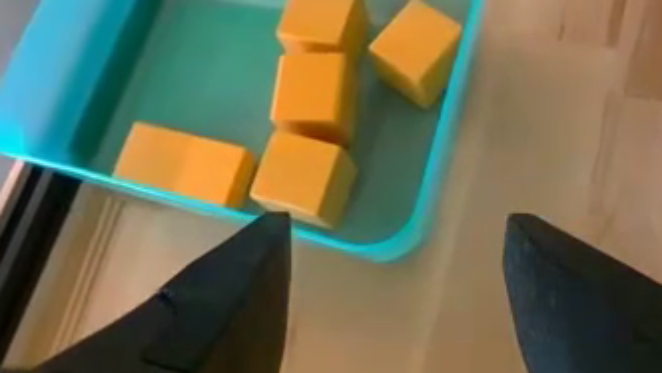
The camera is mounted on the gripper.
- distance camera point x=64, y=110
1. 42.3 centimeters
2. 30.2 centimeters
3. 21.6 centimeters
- 2
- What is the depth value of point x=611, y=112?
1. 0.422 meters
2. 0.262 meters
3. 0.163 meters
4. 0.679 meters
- 2
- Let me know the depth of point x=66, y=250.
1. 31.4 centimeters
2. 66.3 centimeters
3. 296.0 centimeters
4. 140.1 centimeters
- 1
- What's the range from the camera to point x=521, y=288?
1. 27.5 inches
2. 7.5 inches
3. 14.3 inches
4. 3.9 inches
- 4
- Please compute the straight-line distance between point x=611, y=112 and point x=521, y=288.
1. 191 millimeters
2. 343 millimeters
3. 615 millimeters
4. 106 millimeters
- 1
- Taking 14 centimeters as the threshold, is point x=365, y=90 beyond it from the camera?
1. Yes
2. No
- 1
